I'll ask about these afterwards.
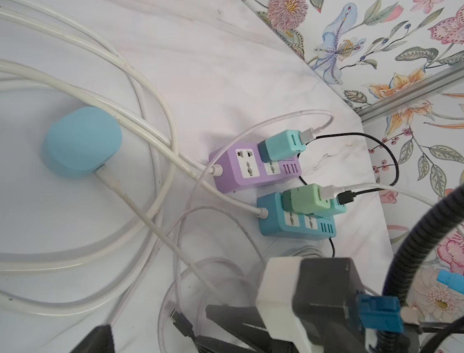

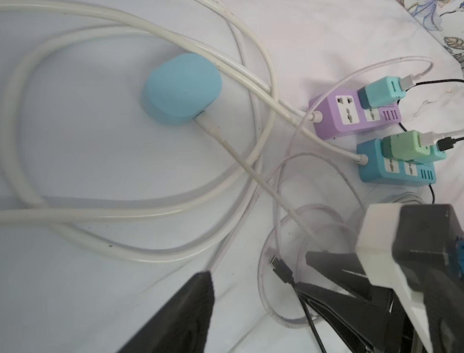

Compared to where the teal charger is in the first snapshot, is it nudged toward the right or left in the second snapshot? Right.
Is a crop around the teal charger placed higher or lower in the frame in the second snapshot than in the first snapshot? Higher.
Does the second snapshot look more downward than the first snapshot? Yes.
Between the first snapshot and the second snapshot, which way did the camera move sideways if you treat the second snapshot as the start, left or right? Right.
